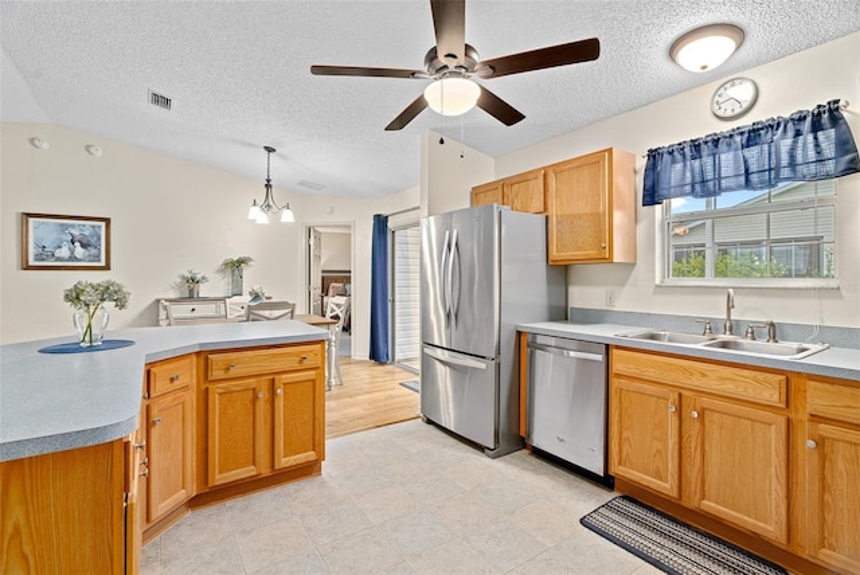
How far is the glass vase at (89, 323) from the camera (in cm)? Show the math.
Endpoints: (98, 306), (98, 346)
Actual size ≈ 19.3 cm
Size in the image = 346 - 306 = 40 px
Focal length ≈ 400 px
Depth = focal length · actual size / size in the image = 400 · 19.3 / 40 = 193.0 cm
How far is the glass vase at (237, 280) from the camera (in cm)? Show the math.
Endpoints: (236, 267), (236, 295)
Actual size ≈ 39.5 cm
Size in the image = 295 - 267 = 28 px
Depth = focal length · actual size / size in the image = 400 · 39.5 / 28 = 564.3 cm
